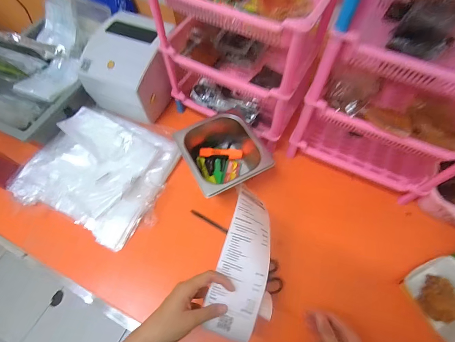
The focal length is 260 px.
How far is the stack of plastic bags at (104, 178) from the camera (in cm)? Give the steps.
Edge pixels: (43, 147), (152, 205)
Physical size ≈ 29.6 cm
Apparent size = √((152 − 43)² + (205 − 147)²) = 123 px
Depth = focal length × physical size ÷ apparent size = 260 × 29.6 ÷ 123 = 62.6 cm
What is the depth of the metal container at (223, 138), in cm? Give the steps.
Edge pixels: (192, 172), (259, 138)
Physical size ≈ 17.4 cm
Apparent size = √((259 − 192)² + (172 − 138)²) = 75 px
Depth = focal length × physical size ÷ apparent size = 260 × 17.4 ÷ 75 = 60.3 cm
